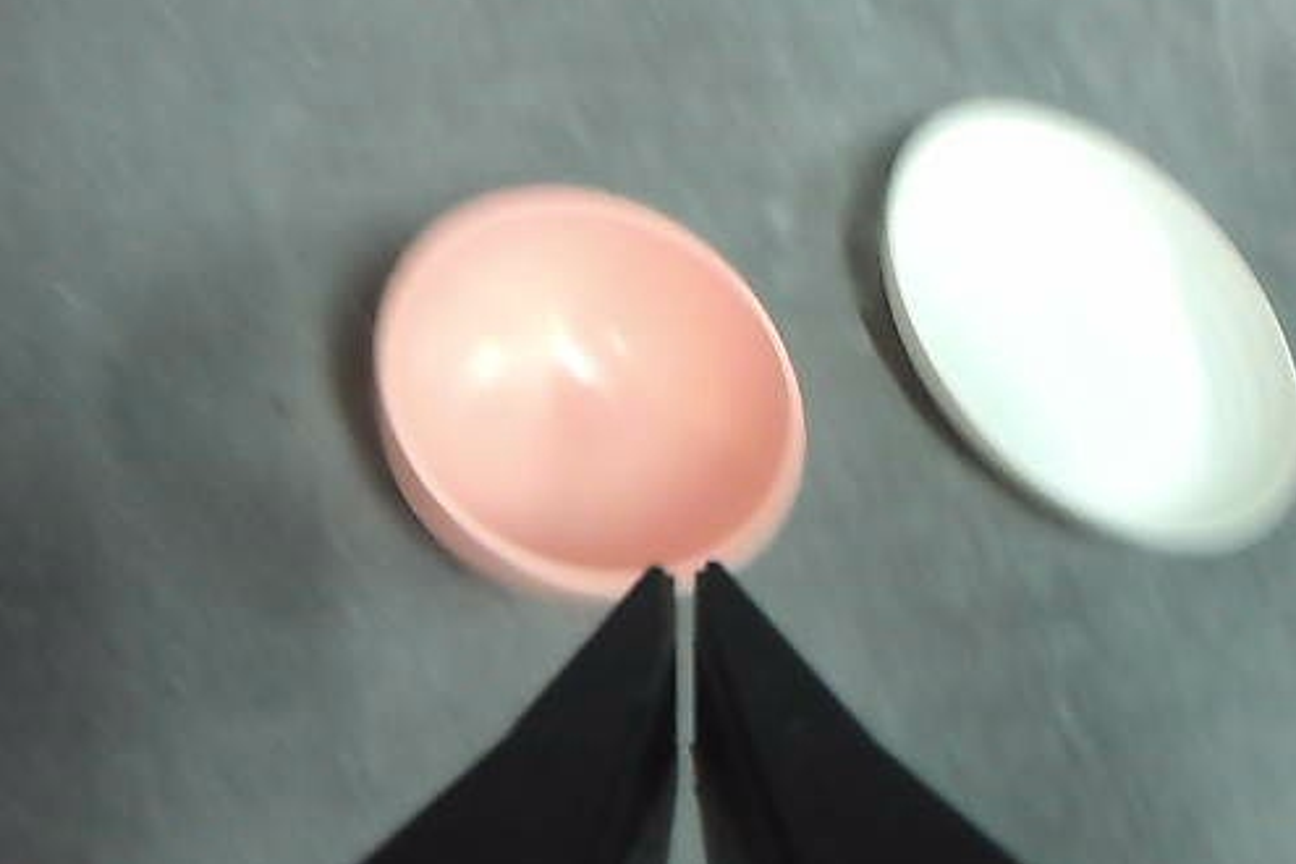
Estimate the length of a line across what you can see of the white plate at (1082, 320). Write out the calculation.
True span ≈ 20.5 cm
Edges: (905, 144), (1279, 518)
Span in the image = √((1279 − 905)² + (518 − 144)²) = 529 px
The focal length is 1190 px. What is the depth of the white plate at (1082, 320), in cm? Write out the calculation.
Depth = focal length × true span ÷ span in the image = 1190 × 20.5 ÷ 529 = 46.1 cm
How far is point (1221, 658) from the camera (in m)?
0.441
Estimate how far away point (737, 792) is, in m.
0.092
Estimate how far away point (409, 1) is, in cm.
43.2
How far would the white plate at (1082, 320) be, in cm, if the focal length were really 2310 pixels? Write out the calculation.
Depth = focal length × true span ÷ span in the image = 2310 × 20.5 ÷ 529 = 89.5 cm
